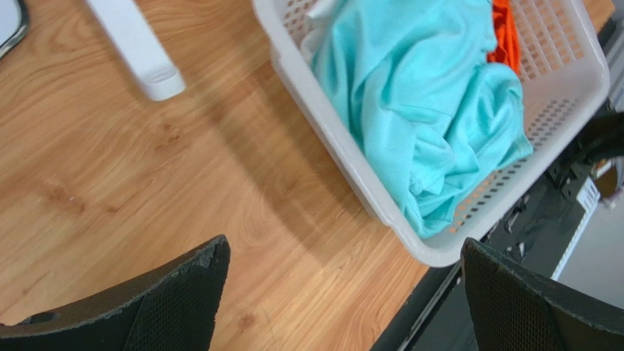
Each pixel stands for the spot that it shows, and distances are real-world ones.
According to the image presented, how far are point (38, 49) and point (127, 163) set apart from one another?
3.99 inches

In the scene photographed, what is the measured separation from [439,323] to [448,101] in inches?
9.54

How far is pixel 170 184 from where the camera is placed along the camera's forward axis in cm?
33.5

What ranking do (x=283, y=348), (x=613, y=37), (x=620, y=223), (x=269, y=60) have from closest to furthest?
(x=283, y=348), (x=269, y=60), (x=620, y=223), (x=613, y=37)

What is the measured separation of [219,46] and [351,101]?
132mm

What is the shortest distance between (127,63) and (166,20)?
0.060 metres

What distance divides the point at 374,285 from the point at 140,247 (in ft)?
0.716

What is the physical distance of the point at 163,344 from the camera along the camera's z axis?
9.6cm

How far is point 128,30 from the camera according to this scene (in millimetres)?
319

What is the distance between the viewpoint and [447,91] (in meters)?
0.328

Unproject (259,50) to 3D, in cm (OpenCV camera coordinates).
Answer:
(-4.8, -11.6, 38.0)

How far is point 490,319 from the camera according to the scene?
10.9cm

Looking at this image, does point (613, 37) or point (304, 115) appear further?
point (613, 37)

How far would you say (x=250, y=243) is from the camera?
352 millimetres

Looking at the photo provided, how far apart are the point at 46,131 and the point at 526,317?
0.335m

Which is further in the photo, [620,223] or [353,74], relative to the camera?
[620,223]

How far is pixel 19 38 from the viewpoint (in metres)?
0.288

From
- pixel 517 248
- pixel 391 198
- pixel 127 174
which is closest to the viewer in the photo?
pixel 391 198

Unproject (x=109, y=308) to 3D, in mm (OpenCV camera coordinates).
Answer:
(-40, 27, 82)

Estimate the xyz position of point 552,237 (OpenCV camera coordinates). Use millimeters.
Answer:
(322, 83, 498)

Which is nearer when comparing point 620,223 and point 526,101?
point 526,101

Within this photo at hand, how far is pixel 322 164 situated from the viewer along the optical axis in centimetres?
38.9

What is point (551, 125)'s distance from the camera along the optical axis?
0.414 metres
